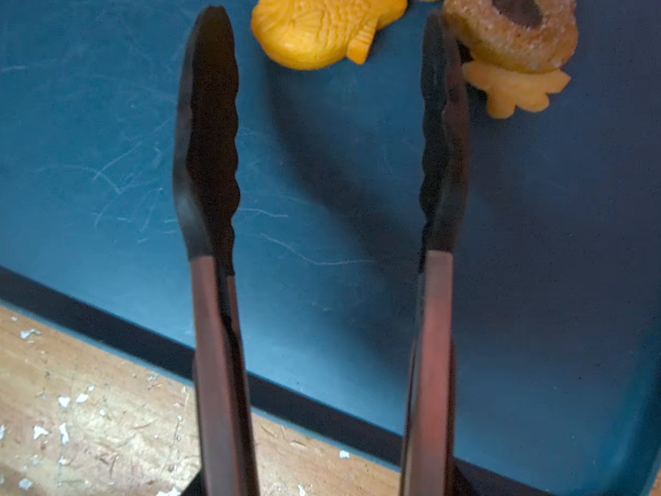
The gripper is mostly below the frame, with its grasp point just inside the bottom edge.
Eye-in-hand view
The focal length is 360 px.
- From the hand camera, give the orange fish cookie at (317, 20)'s vertical offset from the gripper centerline. [inches] Digits only. Count down as positive.
= -4.2
- Teleop check — nudging the hand 9in forward, would it still be short of the orange fish cookie at (317, 20)? (yes/no)
= no
- Before grasping the blue tray at (0, 104), what lateral and vertical alignment move is needed? [inches] Digits only. Use signs: + is right and down.
= (-5.7, -3.1)
- Along the approach direction, how far must the gripper still advance to reach the blue tray at (0, 104)? [inches] Digits only.
= 4.3
